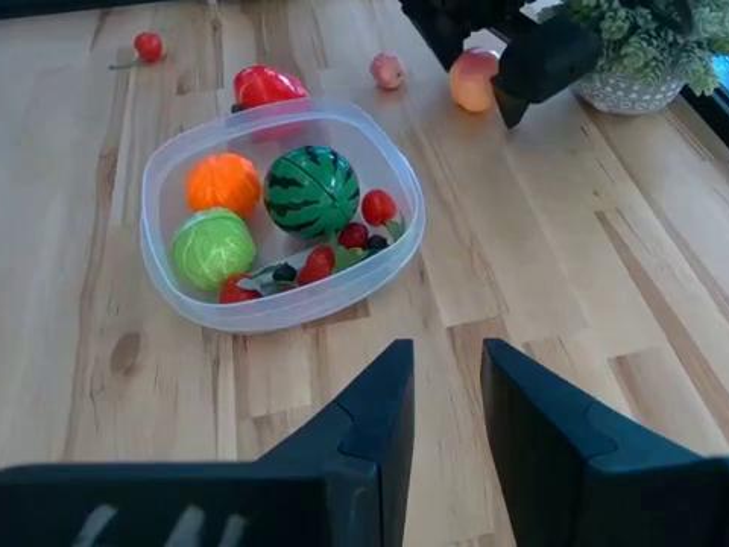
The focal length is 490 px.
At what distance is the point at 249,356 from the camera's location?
1.019 feet

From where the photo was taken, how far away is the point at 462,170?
1.290 ft

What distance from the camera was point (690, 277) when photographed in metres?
0.32

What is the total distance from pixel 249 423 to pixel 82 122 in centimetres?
33.2

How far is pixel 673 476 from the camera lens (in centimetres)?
3.9

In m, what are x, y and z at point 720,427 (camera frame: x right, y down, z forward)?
(0.202, 0.087, 0.261)

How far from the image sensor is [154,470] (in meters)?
0.04

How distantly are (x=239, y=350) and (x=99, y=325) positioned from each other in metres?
0.10

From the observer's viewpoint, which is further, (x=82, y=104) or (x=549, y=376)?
(x=82, y=104)

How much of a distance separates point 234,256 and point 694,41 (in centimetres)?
35.1

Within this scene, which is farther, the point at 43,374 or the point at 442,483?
the point at 43,374

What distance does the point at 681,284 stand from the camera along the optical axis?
317 millimetres

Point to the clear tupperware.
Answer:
(152, 245)

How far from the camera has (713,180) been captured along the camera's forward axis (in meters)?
0.37

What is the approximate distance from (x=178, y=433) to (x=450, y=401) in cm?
15.5

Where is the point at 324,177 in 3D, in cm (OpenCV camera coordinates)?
(-2.4, -5.9, 30.6)

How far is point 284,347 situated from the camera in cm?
31.2

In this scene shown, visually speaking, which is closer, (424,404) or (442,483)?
(442,483)
